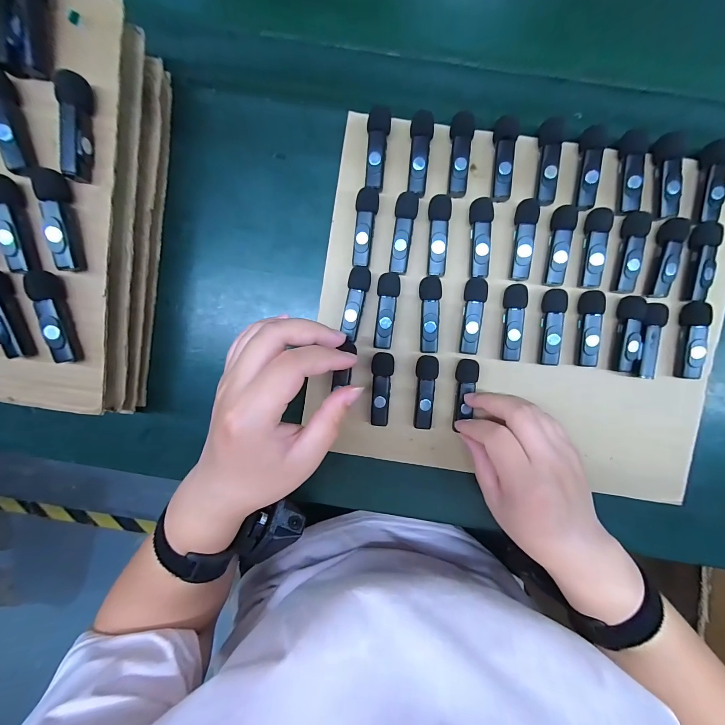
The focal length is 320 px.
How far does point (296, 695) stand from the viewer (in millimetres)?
166

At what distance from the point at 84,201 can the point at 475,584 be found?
0.418m

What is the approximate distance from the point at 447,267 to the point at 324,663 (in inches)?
11.54

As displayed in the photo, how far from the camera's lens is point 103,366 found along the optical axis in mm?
249

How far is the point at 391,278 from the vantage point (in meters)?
0.278

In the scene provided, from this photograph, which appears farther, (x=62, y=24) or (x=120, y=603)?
(x=120, y=603)

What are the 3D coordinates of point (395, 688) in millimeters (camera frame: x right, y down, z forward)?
(18, 183, 182)

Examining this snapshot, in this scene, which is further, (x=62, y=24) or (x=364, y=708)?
(x=62, y=24)

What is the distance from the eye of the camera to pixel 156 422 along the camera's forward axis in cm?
31.4

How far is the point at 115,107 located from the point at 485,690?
44.4 centimetres

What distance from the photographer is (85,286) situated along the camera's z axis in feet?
0.785

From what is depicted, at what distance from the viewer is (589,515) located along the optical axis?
0.780 feet

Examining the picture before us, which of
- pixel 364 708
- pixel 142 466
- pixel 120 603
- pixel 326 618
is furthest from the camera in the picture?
pixel 142 466

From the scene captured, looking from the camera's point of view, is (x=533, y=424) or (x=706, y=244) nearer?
(x=533, y=424)

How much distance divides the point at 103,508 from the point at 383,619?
52.41 inches

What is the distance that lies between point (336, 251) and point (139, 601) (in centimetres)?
32.5

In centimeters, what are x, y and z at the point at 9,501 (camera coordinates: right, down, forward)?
(-113.9, 44.8, 104.4)

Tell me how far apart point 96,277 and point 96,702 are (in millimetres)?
265

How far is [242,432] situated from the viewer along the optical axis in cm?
16.9

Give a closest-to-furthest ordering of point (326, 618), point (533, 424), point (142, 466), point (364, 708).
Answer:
point (364, 708), point (326, 618), point (533, 424), point (142, 466)

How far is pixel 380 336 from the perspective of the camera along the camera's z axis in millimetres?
283

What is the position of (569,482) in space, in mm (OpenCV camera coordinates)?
(146, 85, 228)

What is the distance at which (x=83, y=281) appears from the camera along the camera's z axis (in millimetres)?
239
